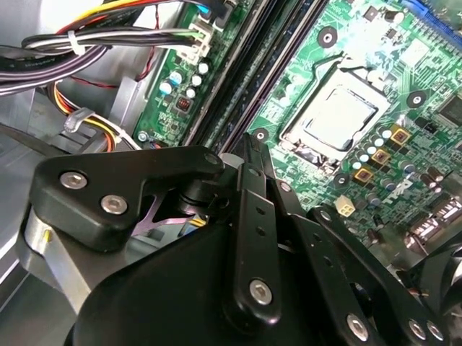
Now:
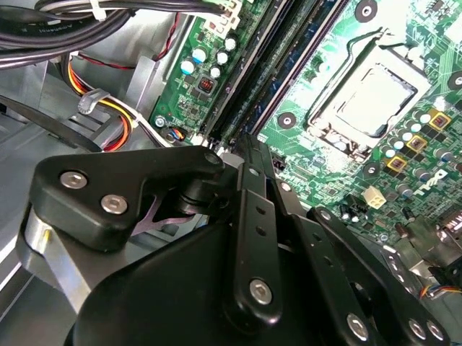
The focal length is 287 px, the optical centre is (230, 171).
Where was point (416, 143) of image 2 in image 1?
[381, 156]
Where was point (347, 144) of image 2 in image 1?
[317, 157]
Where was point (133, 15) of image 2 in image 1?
[111, 48]
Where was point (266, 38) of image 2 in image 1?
[234, 63]
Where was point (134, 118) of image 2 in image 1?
[117, 134]
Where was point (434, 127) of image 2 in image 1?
[396, 141]
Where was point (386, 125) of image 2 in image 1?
[352, 139]
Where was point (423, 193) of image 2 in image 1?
[391, 202]
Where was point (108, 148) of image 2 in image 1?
hidden
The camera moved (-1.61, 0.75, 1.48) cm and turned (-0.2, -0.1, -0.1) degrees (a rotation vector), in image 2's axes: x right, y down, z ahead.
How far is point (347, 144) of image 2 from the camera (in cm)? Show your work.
Match in image 1: (317, 157)
Lens distortion: small
Without the rotation = (317, 157) rotated by (0.2, 0.1, 0.1) degrees = (318, 156)
Parallax in x = 318 − 347 = -29 px
Pixels from centre = 318 − 230 = 88 px
Depth = (focal length × move right − pixels from centre × move ahead) / parallax = (287 × (-1.61) − 88 × 1.48) / (-29) = (-462.07 − 130.24) / (-29) = -592.31 / (-29) = 20.4 cm
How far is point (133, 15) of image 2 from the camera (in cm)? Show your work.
Match in image 1: (111, 48)
Lens distortion: small
Without the rotation = (111, 48) rotated by (0.2, 0.1, 0.1) degrees = (112, 47)
Parallax in y = 47 − 15 = 32 px
Pixels from centre = 47 − 171 = -124 px
Depth = (focal length × move down − pixels from centre × move ahead) / parallax = (287 × 0.75 − (-124) × 1.48) / 32 = (215.25 − (-183.52)) / 32 = 398.77 / 32 = 12.5 cm
